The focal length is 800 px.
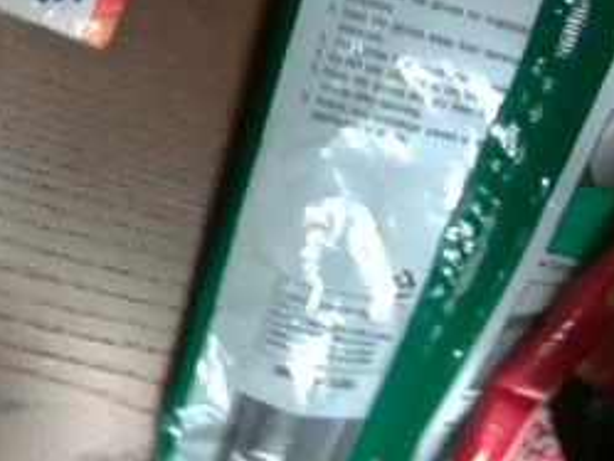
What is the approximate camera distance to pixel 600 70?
187 mm

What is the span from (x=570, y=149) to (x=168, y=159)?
3.91 inches

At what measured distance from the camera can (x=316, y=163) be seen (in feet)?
0.636

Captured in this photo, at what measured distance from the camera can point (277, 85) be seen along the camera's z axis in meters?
0.187

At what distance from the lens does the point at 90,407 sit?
23.1 cm

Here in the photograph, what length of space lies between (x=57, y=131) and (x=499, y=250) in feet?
0.374

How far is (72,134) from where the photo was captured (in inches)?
7.85

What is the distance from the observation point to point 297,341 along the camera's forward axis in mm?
212

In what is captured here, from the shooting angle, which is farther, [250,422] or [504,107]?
[250,422]

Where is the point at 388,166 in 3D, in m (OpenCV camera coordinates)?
(0.019, -0.016, 0.194)

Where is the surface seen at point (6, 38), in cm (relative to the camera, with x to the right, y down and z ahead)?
(-7.3, -4.7, 18.6)

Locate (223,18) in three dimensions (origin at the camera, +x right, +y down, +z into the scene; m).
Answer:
(-0.021, -0.054, 0.198)

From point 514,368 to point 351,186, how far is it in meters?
0.066

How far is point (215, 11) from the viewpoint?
0.645 ft

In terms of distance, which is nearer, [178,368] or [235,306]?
[235,306]

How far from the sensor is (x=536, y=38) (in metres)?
0.184

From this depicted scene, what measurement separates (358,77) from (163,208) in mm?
65

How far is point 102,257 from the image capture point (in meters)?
0.214

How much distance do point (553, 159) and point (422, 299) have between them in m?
0.047

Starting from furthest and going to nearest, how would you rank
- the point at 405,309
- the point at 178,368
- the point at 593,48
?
the point at 178,368 > the point at 405,309 > the point at 593,48

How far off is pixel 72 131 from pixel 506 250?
0.369 ft

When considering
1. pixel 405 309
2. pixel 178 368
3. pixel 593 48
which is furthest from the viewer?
pixel 178 368
